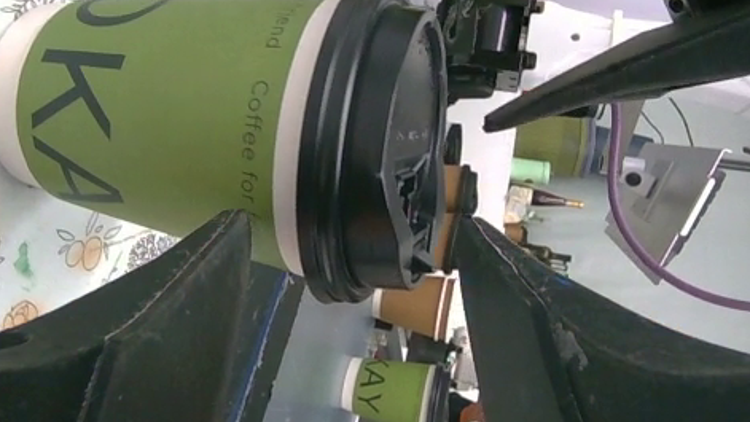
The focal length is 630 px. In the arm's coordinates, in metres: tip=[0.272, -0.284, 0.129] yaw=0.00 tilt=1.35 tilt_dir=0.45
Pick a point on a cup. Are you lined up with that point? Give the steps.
Cup: at (160, 113)
Where the gripper would land if it went straight down: (352, 226)
Offset right in the picture: about 0.006 m, after correcting for the viewing angle (in raw pixels, the point is left of the landing spot)
Offset up in the picture: about 0.022 m
Picture right, in the arm's axes = (cos(yaw), sin(yaw)) = (cos(0.00), sin(0.00)) = (1.000, 0.000)
Picture up, in the arm's axes = (-sin(yaw), cos(yaw)) = (0.000, 1.000)
Move = offset right * picture right + offset up * picture up = 0.006 * (1.000, 0.000) + 0.022 * (0.000, 1.000) = (0.006, 0.022) m
Target = tip + move = (0.272, -0.284) + (0.006, 0.022) = (0.278, -0.262) m
Distance to move = sqrt(0.006^2 + 0.022^2) = 0.023 m
Lined up (within 0.02 m)? 0.023 >= 0.02, so no
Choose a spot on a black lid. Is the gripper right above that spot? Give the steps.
Black lid: at (368, 175)
Where the gripper would land if it went straight down: (352, 226)
Offset right in the picture: about 0.000 m
Offset up in the picture: about 0.014 m
Picture right, in the arm's axes = (cos(yaw), sin(yaw)) = (cos(0.00), sin(0.00)) = (1.000, 0.000)
Picture up, in the arm's axes = (-sin(yaw), cos(yaw)) = (0.000, 1.000)
Move = offset right * picture right + offset up * picture up = 0.000 * (1.000, 0.000) + 0.014 * (0.000, 1.000) = (0.000, 0.014) m
Target = tip + move = (0.272, -0.284) + (0.000, 0.014) = (0.272, -0.270) m
Distance to move = sqrt(0.000^2 + 0.014^2) = 0.014 m
Lined up (within 0.02 m)? 0.014 < 0.02, so yes
